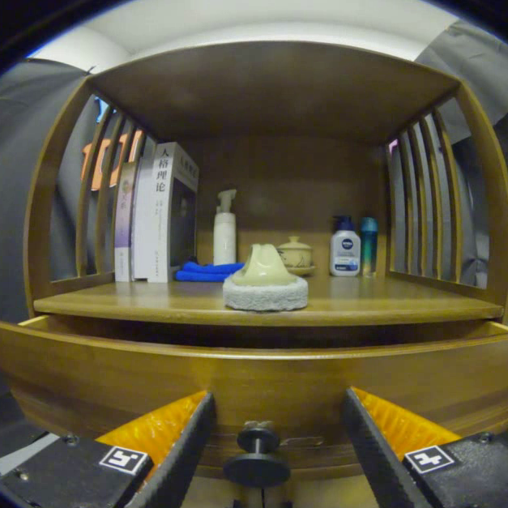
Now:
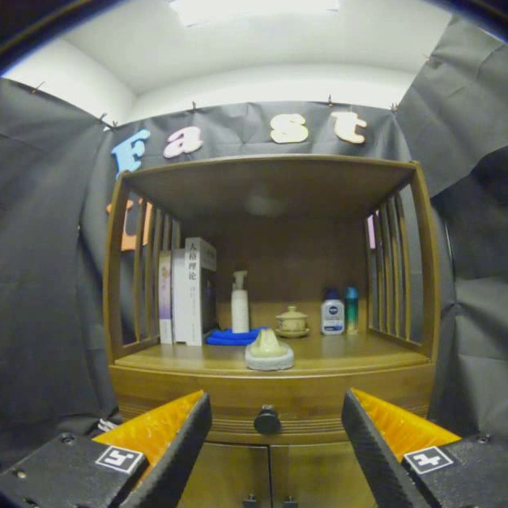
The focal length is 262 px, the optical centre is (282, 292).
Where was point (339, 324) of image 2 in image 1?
[354, 263]
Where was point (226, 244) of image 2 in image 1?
[211, 164]
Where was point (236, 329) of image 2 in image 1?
[218, 262]
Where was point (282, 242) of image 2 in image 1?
[283, 160]
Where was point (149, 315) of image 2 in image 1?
[101, 243]
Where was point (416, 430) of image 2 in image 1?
on the gripper
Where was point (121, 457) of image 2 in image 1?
on the gripper
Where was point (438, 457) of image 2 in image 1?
on the gripper
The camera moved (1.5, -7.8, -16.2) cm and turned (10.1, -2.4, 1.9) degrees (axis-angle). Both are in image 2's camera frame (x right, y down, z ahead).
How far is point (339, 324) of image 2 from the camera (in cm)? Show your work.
Match in image 1: (354, 263)
Lens distortion: too large to triangulate
Depth ≈ 67.1 cm
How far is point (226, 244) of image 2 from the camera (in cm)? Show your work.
Match in image 1: (211, 164)
Lens distortion: too large to triangulate
Depth ≈ 70.8 cm
